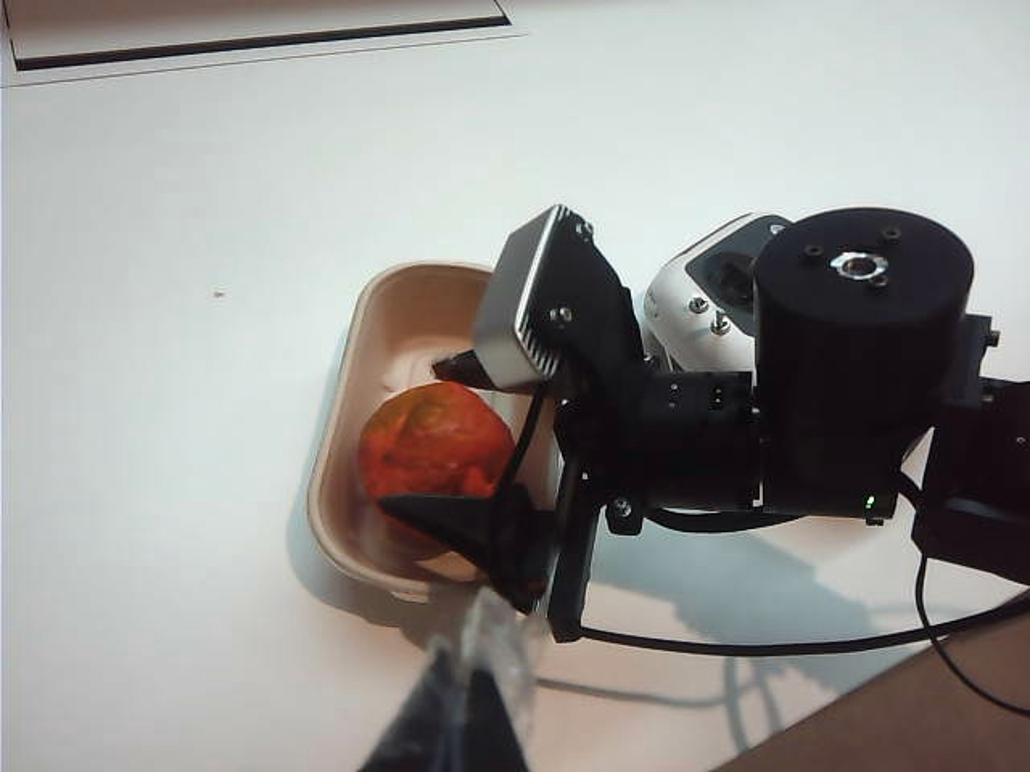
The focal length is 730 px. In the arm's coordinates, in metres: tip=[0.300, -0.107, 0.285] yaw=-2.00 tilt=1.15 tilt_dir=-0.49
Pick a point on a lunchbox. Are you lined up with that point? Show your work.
Lunchbox: pixel (379, 314)
Spot straight below the gripper: below the picture
Error right in the picture: about -0.047 m
Error up in the picture: about 0.246 m
Picture right, in the arm's axes = (cos(yaw), sin(yaw)) = (cos(-2.00), sin(-2.00)) = (-0.416, -0.909)
Picture up, in the arm's axes = (-sin(yaw), cos(yaw)) = (0.909, -0.416)
Move = error right * picture right + error up * picture up = -0.047 * (-0.416, -0.909) + 0.246 * (0.909, -0.416) = (0.243, -0.060) m
Target = tip + move = (0.300, -0.107) + (0.243, -0.060) = (0.543, -0.167) m
Length of the move = sqrt(0.243^2 + (-0.060)^2) = 0.250 m
Lined up (within 0.02 m)? 0.250 >= 0.02, so no
